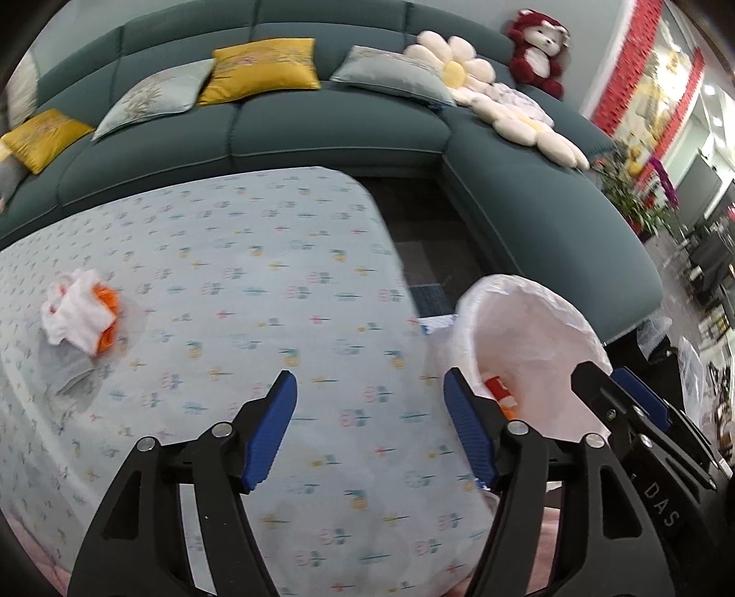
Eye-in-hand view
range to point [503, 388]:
42 centimetres
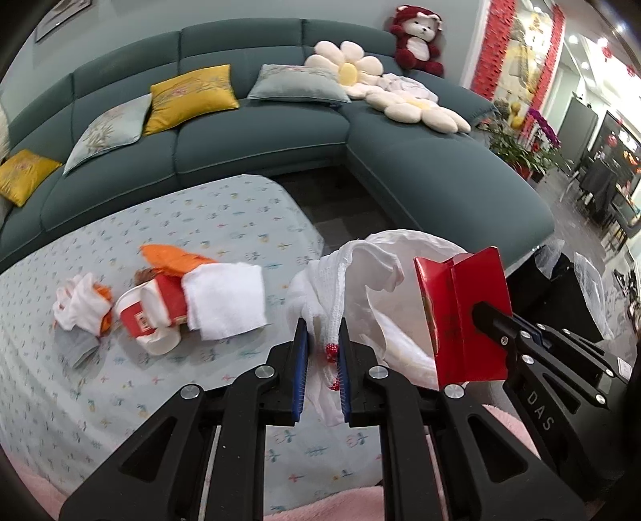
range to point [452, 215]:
59 centimetres
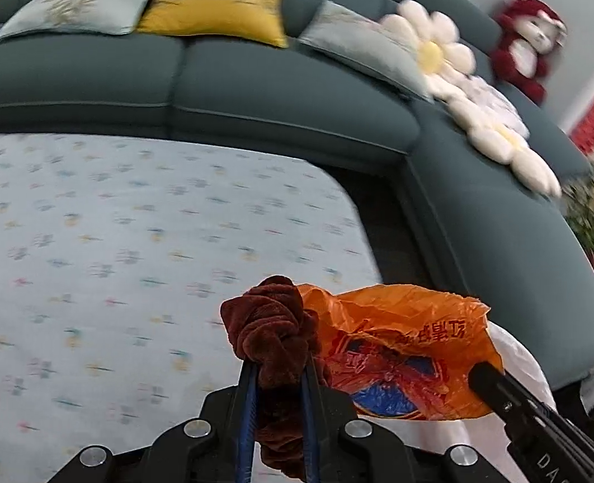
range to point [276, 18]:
89 centimetres
